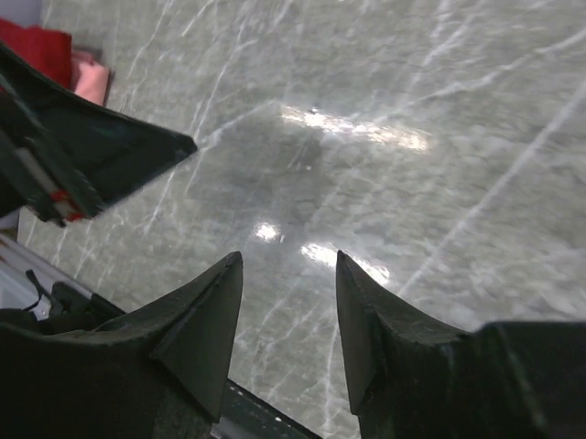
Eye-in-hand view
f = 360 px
**Could you estimate how far the spot at (337, 101) is from the camera in m?**
about 0.333 m

**Could you estimate how far the spot at (123, 305) is from the camera in m?**
about 0.490 m

**Could you estimate how far the spot at (49, 333) is from the camera in m?**
about 0.445 m

